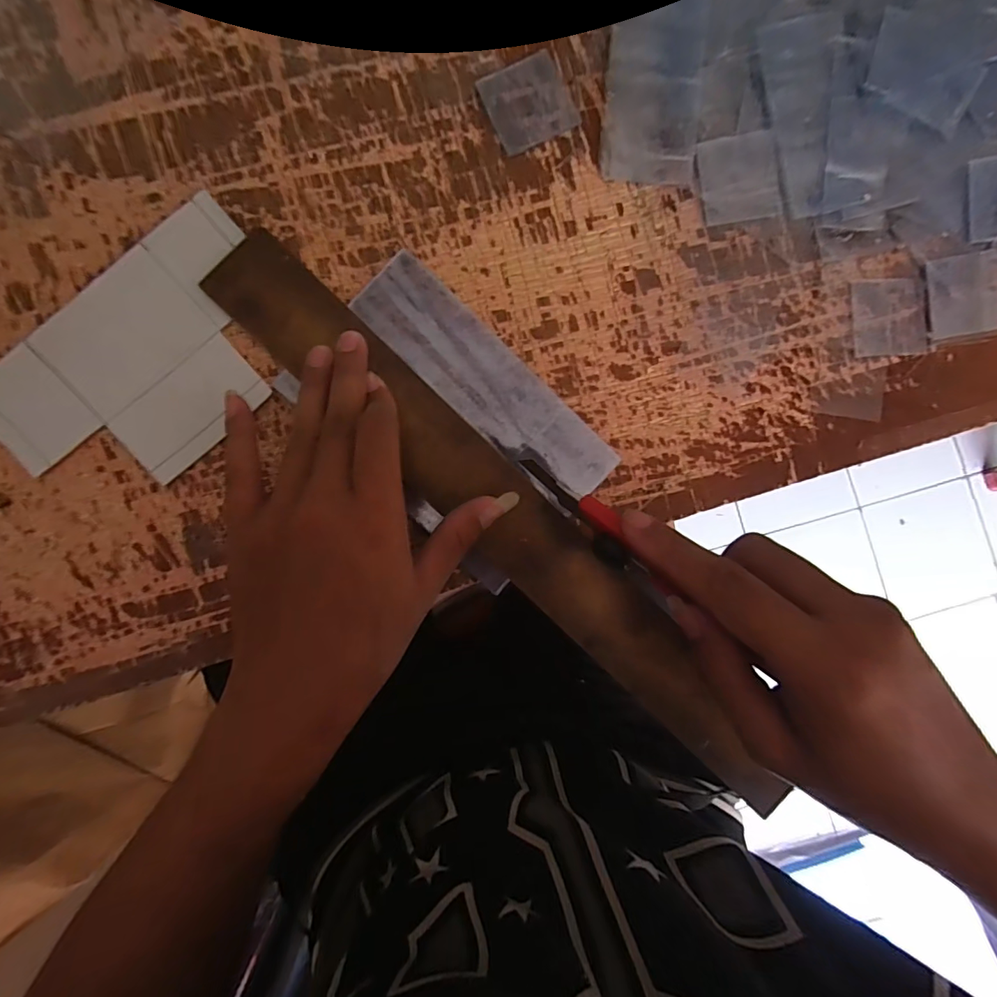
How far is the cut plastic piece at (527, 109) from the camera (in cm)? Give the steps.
Edges: (490, 122), (568, 87)
True size ≈ 4.9 cm
Size in pixels = √((568 - 490)² + (122 - 87)²) = 85 px
Focal length ≈ 480 px
Depth = focal length × true size / size in pixels = 480 × 4.9 / 85 = 27.7 cm
